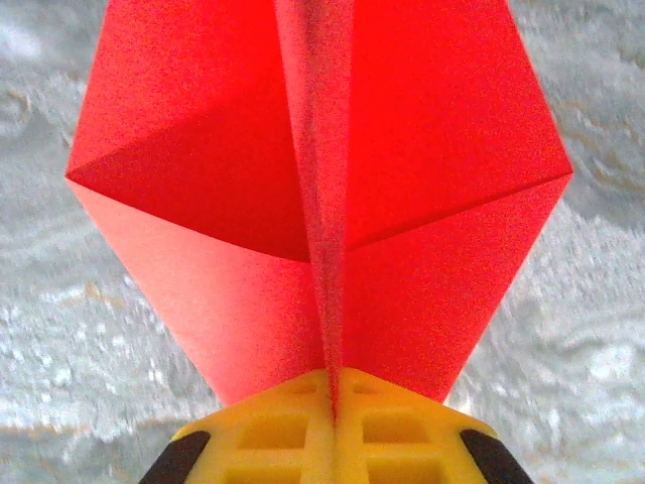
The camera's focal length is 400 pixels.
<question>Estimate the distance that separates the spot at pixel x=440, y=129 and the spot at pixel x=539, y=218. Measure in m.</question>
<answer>0.026 metres.</answer>
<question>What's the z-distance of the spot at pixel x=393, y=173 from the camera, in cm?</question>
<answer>6.8 centimetres.</answer>
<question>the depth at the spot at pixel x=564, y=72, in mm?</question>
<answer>163 millimetres.</answer>
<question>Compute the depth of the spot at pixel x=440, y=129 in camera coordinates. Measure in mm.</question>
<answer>70 millimetres.</answer>
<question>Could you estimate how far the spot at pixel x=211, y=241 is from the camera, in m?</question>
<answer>0.069 metres.</answer>
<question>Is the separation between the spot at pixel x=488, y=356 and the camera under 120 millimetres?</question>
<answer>Nope.</answer>
